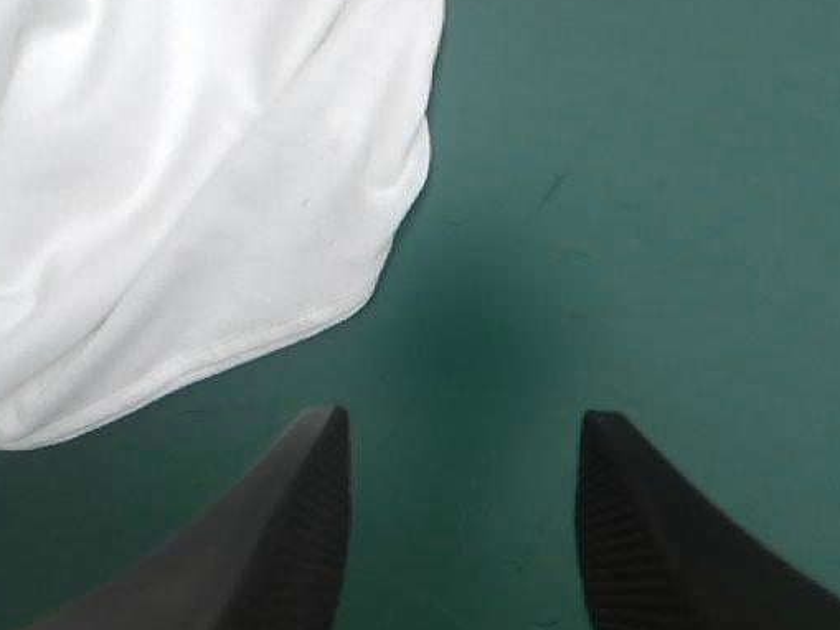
- the cloth at column 179, row 84 lateral position vs fingertips (inches; use signs: + is right): -3.6
- jaw tips to the cloth at column 179, row 84 forward along the gripper's pointing direction (inches): 6.4
